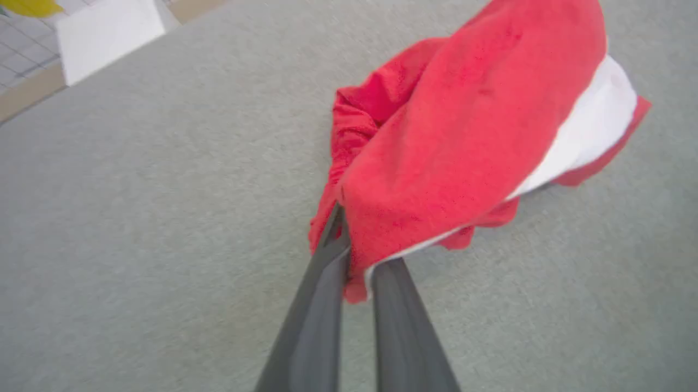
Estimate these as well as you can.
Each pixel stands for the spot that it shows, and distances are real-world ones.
d(pixel [332, 155], pixel [282, 30]): 13.4 cm
pixel [634, 300]–pixel [271, 201] distance: 26.3 cm
camera range to pixel [282, 30]: 23.5 cm
